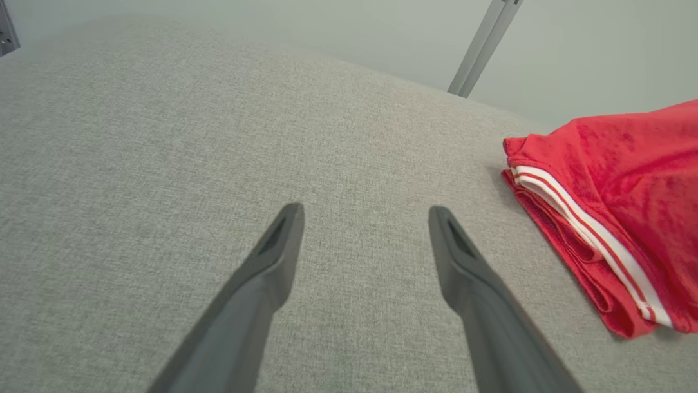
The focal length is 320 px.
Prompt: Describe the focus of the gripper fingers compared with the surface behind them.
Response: Fingers blurry, surface sharper

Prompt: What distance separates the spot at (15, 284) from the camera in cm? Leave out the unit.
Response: 13.4

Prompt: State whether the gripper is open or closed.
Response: The gripper is open.

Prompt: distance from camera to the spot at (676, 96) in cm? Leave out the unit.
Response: 76.2

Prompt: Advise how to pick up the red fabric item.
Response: Pinch a folded edge gently

